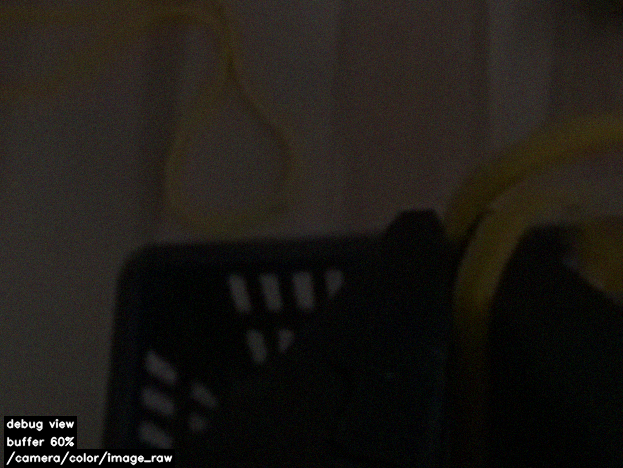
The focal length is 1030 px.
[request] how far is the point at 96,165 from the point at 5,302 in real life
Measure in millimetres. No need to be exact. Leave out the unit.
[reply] 43
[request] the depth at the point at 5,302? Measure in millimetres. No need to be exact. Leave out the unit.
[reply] 275
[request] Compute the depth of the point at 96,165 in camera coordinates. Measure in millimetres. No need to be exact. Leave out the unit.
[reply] 287
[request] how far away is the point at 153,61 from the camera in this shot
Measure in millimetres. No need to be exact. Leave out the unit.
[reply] 298
